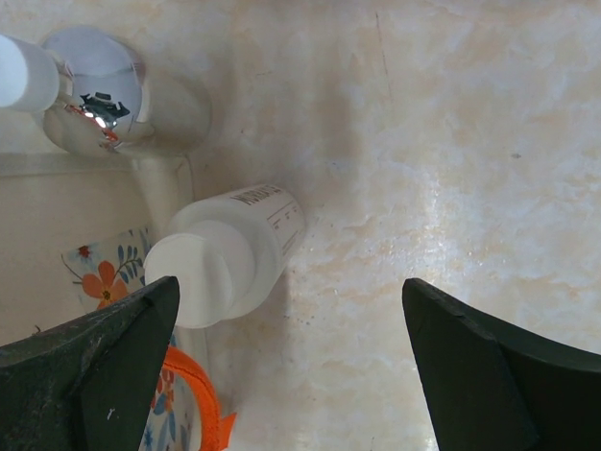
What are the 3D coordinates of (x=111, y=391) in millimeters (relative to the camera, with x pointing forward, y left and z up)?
(94, 48, -42)

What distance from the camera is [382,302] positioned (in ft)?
1.063

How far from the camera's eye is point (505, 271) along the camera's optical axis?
1.000 ft

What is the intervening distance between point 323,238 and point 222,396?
0.617ft

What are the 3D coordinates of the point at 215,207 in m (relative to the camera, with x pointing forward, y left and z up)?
(0.208, 0.047, 0.010)

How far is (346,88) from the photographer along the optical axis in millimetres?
298

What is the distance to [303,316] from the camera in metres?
0.337

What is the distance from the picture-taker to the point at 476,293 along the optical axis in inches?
12.25

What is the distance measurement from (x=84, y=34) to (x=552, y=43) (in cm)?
31.0

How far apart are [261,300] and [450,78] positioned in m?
0.219

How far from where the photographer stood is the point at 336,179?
31.2 cm

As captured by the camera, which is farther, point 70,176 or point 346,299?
point 346,299

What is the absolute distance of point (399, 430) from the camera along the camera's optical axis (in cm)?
34.3

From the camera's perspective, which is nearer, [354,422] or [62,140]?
[62,140]

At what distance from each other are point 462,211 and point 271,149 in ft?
0.537

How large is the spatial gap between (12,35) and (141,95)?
226 mm

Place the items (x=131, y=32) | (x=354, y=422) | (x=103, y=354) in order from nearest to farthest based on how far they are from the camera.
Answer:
(x=103, y=354), (x=131, y=32), (x=354, y=422)

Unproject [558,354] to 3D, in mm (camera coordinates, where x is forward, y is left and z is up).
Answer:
(74, -51, -26)

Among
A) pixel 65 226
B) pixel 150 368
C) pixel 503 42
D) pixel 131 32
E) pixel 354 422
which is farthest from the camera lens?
pixel 354 422

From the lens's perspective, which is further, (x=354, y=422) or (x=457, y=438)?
(x=354, y=422)

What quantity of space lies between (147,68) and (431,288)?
19.7 cm

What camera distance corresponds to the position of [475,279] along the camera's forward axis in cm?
30.9

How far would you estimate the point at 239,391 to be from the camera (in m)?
0.360
